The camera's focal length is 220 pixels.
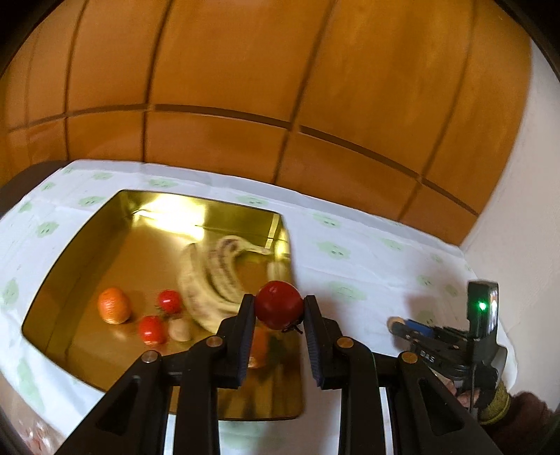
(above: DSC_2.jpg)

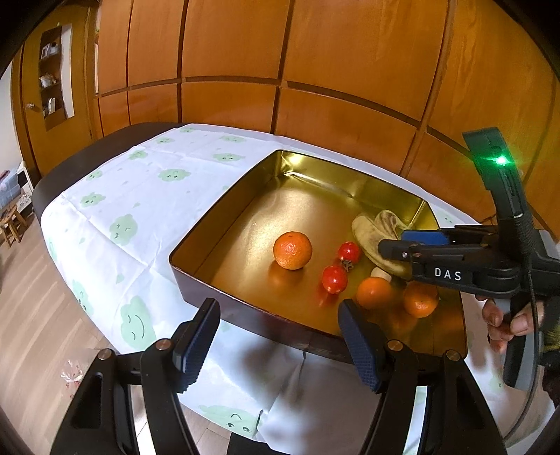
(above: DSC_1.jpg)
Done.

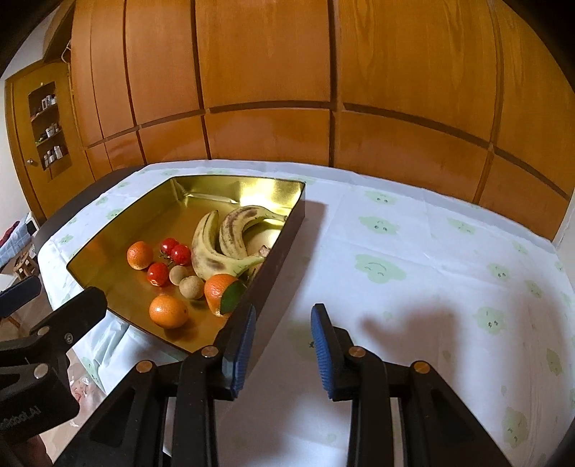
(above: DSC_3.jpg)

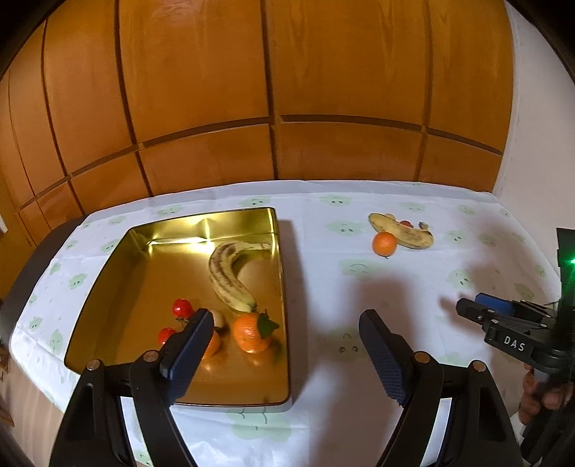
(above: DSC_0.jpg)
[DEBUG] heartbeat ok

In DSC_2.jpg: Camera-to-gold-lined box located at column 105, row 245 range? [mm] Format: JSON {"estimate_mm": 246}
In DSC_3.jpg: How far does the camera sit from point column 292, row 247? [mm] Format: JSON {"estimate_mm": 292}
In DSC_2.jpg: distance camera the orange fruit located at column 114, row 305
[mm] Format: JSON {"estimate_mm": 163}
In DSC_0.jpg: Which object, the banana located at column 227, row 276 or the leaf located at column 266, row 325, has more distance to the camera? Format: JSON {"estimate": "banana"}
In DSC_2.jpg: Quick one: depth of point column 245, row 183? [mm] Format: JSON {"estimate_mm": 489}
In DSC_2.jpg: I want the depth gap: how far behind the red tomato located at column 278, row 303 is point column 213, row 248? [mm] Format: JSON {"estimate_mm": 157}
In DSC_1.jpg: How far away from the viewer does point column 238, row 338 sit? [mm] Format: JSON {"estimate_mm": 171}
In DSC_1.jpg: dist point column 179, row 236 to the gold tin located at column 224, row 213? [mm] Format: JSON {"estimate_mm": 68}
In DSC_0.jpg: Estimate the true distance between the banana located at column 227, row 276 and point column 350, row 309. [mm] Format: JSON {"estimate_mm": 157}
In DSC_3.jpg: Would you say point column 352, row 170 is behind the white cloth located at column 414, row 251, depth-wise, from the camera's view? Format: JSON {"estimate": true}
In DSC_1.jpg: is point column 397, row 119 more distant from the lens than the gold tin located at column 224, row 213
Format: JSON {"estimate": true}
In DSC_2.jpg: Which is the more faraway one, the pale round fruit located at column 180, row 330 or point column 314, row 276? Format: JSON {"estimate": "point column 314, row 276"}
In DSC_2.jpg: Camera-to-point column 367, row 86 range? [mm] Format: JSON {"estimate_mm": 363}
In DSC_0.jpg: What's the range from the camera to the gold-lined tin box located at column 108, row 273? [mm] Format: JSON {"estimate_mm": 266}
